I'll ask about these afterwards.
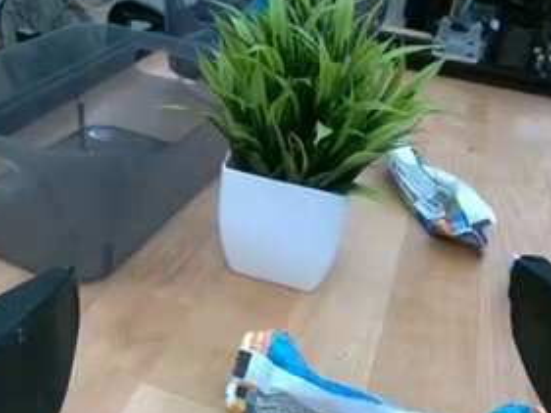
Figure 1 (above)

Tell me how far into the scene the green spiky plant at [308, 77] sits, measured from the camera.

11.7 inches.

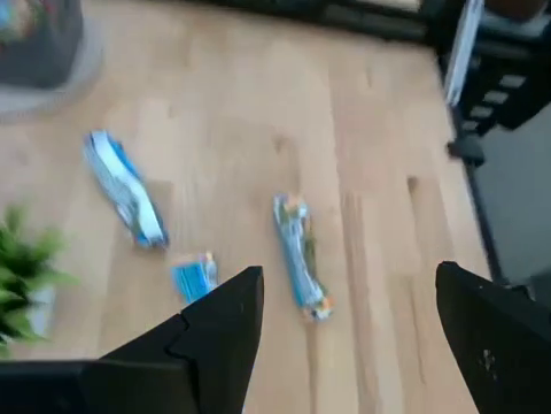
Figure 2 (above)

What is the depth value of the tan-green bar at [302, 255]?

14.7 inches.

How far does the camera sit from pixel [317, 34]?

21.9 inches.

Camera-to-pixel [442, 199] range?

18.2 inches.

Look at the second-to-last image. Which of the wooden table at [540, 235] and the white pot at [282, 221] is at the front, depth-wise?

The white pot.

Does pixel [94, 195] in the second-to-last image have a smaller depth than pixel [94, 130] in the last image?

Yes.

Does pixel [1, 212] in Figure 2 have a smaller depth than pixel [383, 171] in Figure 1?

Yes.

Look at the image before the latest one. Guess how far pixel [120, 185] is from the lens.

12.2 inches.

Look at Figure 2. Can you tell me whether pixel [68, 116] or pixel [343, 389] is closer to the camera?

Pixel [343, 389].

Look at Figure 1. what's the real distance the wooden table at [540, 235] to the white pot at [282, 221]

8.1 inches.

